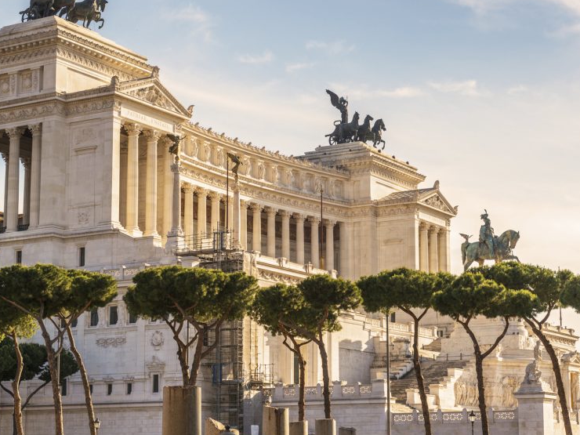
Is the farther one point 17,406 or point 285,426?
point 17,406

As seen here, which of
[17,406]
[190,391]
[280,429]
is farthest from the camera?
[17,406]

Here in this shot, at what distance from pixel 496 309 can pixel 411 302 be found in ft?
17.2

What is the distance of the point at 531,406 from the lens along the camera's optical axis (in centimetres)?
7644

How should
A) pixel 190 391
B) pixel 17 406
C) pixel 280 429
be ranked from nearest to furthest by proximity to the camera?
pixel 190 391, pixel 280 429, pixel 17 406

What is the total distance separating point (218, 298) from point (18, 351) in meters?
11.4

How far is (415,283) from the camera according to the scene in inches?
3085

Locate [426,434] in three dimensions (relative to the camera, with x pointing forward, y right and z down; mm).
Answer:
(71440, 7454, 11834)

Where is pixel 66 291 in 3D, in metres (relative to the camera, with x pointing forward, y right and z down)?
(70.36, -11.94, 3.97)

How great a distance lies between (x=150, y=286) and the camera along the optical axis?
73588 mm

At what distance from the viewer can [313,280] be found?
77.4 meters

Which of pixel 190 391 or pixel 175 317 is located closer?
pixel 190 391

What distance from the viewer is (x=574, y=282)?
256 feet

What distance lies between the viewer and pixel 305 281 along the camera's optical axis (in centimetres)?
7761

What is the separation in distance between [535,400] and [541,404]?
1.27ft

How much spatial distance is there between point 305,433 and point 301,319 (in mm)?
39132

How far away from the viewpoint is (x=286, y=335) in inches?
3132

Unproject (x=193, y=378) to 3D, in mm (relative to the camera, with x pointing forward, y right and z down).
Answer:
(72267, -5316, 8828)

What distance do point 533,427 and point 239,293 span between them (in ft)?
62.0

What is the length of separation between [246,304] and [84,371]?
35.0 feet

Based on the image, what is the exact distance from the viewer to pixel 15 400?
225ft

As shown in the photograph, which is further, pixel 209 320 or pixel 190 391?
pixel 209 320

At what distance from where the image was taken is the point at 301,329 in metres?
79.3
